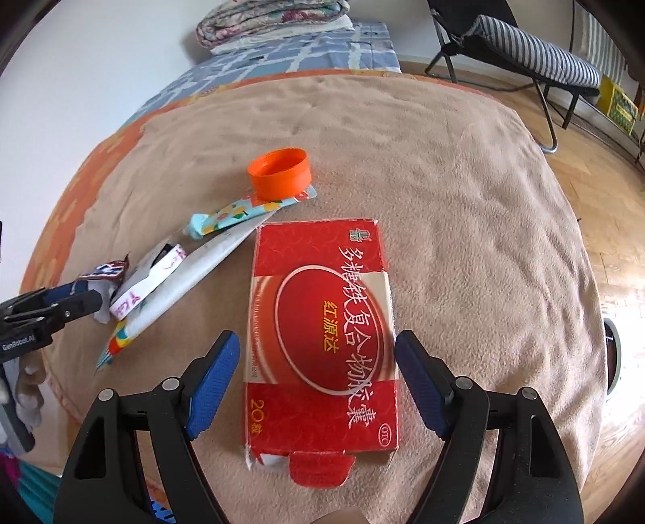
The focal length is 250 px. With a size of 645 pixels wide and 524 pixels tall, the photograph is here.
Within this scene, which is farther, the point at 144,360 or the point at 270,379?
the point at 144,360

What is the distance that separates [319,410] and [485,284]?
13.1 cm

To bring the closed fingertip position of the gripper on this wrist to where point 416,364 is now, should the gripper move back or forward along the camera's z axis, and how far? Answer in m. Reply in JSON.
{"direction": "back", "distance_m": 0.042}

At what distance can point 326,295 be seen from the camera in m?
0.131

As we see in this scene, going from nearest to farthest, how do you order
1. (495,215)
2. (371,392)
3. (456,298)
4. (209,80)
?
(371,392)
(456,298)
(495,215)
(209,80)

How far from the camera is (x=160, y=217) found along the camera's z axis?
0.689 feet

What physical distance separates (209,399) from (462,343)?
13.6 cm

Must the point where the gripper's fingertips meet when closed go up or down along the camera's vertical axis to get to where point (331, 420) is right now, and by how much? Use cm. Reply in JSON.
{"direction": "down", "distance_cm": 3.5}

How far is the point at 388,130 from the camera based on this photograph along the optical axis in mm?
216

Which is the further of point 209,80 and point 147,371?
point 209,80

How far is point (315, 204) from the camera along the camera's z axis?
18.4 centimetres

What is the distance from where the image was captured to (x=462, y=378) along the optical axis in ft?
0.237

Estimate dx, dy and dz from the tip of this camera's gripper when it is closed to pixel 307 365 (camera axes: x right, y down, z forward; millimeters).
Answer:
(-6, 11, -14)

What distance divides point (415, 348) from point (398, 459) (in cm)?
7.3

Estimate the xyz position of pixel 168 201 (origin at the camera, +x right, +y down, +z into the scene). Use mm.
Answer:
(-154, -68, 218)

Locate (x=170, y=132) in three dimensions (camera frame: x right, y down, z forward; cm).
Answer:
(-23.1, -21.3, 29.8)

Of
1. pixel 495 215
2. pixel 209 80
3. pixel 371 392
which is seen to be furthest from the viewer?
pixel 209 80

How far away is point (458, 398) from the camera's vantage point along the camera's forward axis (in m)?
0.065

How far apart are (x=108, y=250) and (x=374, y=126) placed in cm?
32.3

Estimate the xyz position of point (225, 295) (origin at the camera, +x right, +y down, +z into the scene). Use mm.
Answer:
(-62, 19, 161)

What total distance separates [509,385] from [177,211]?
0.300m

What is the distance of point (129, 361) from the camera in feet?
0.484

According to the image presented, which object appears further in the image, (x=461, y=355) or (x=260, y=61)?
(x=260, y=61)

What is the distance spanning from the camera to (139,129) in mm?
417

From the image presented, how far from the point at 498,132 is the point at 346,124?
0.194 metres

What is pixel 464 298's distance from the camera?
13.8cm

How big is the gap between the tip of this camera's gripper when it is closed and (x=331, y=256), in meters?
0.045
